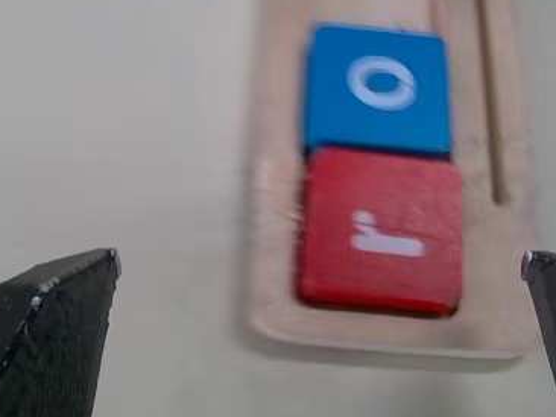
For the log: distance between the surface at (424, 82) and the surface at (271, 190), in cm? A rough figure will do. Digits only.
4
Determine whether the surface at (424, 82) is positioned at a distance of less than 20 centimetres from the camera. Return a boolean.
true
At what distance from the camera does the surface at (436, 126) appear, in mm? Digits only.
126
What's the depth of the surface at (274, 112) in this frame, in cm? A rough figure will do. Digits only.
13
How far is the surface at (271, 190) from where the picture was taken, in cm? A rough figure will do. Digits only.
12
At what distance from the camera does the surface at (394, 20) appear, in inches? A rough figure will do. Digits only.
6
